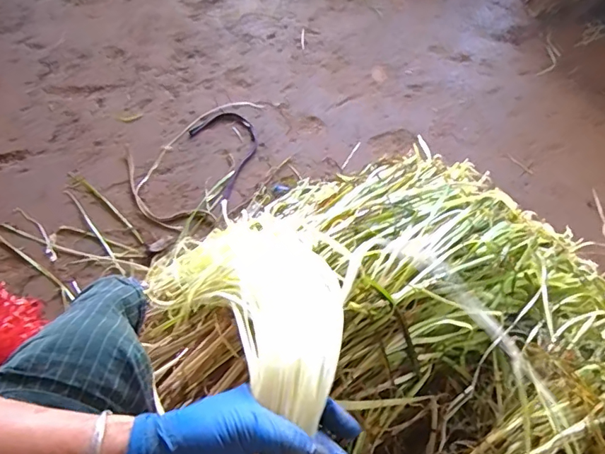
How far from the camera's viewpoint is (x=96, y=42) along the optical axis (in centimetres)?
132.4

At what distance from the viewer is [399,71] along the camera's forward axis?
1.407 meters

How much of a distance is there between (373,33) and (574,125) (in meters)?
0.638

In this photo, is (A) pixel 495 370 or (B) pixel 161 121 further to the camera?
(B) pixel 161 121

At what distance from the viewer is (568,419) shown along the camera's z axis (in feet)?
1.612

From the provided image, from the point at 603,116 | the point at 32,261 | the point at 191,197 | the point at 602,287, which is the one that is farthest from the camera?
the point at 603,116

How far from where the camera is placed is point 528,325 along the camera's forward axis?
0.578 m

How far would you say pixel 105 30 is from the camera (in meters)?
1.377

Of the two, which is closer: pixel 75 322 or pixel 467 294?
pixel 75 322

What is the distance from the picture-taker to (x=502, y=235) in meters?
0.616

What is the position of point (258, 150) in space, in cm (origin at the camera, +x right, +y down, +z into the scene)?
(-10.6, -18.5, 115.5)

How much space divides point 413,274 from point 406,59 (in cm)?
110.5

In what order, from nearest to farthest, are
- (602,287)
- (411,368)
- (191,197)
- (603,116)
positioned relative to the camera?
(411,368) → (602,287) → (191,197) → (603,116)

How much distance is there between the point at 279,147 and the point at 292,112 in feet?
0.438

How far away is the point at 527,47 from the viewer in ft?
5.052

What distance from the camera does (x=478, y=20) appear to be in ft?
5.299

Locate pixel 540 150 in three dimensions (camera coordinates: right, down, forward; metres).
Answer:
(0.615, -0.197, 1.247)

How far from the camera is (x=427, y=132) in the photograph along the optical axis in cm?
124.8

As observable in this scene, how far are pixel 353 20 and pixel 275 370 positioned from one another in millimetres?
1427

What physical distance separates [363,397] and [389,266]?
13.3cm

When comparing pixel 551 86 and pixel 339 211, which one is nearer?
pixel 339 211

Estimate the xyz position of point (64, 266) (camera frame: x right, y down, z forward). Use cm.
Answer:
(-45.2, 7.4, 91.1)

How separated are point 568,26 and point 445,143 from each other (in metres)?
0.805
